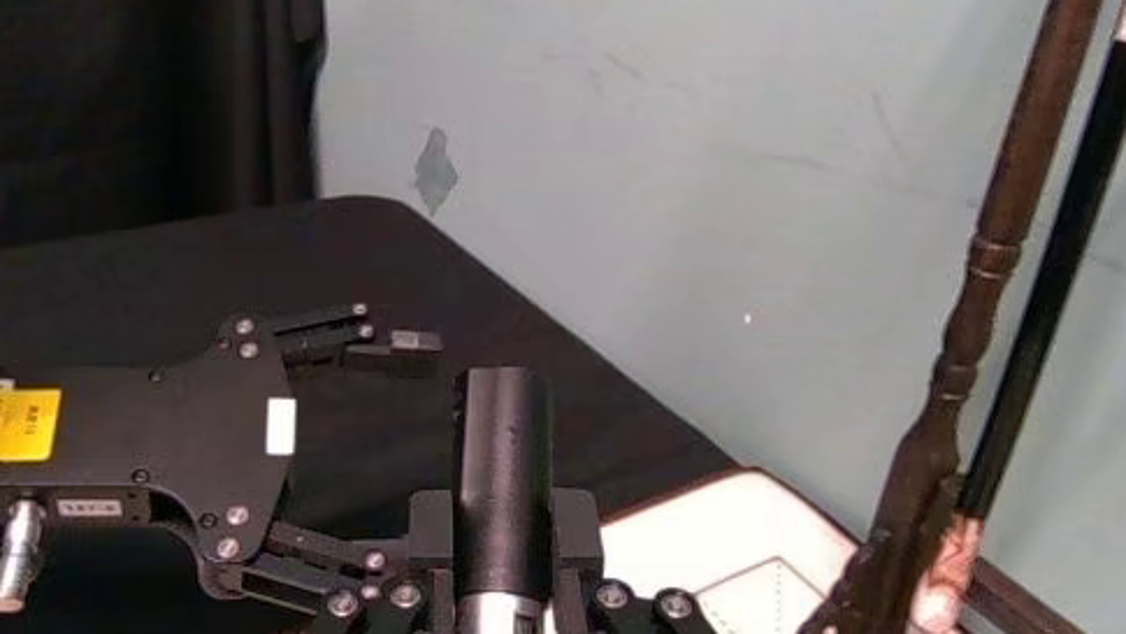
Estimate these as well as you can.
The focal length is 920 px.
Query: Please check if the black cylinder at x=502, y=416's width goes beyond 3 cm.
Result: No
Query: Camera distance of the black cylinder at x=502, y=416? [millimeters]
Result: ~161 mm
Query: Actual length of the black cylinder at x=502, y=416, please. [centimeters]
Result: ~3.8 cm
